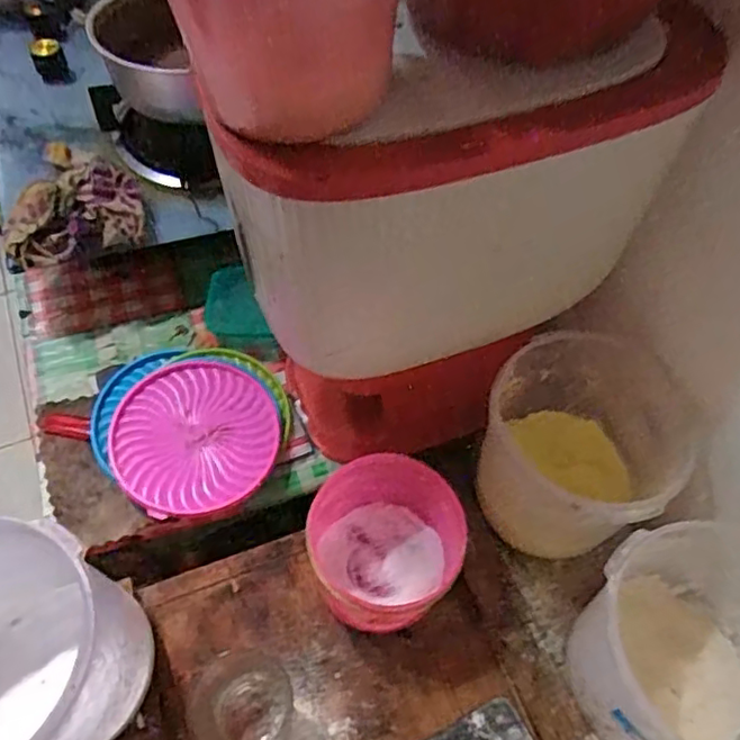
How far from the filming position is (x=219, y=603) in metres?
0.59

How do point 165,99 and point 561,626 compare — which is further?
point 165,99

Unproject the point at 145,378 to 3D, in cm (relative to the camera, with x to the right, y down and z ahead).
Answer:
(-22.4, 0.8, 67.4)

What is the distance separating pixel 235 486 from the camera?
64.4 centimetres

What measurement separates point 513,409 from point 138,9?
0.57 m

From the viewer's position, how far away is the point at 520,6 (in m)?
0.38

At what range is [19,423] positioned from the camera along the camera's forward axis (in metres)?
1.44

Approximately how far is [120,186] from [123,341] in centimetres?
16.7

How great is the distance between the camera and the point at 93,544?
24.33 inches

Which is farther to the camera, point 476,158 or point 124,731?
point 124,731

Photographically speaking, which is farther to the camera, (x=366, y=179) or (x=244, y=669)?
(x=244, y=669)

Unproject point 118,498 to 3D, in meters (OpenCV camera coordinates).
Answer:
(-0.242, 0.124, 0.652)

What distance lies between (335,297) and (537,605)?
32.2 centimetres

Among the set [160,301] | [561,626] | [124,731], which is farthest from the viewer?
[160,301]

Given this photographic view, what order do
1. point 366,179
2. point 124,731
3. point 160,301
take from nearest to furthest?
point 366,179 → point 124,731 → point 160,301

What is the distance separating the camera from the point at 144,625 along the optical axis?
54.8 centimetres

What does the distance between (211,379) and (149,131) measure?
325 mm

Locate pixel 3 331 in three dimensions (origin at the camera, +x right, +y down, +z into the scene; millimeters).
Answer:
(-824, -87, 1522)

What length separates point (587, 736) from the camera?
53.2 centimetres

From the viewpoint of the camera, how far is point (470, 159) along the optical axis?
36.0 centimetres

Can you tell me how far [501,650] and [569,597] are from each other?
0.09 m

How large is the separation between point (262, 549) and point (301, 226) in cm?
29.9

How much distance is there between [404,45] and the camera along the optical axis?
40.5cm
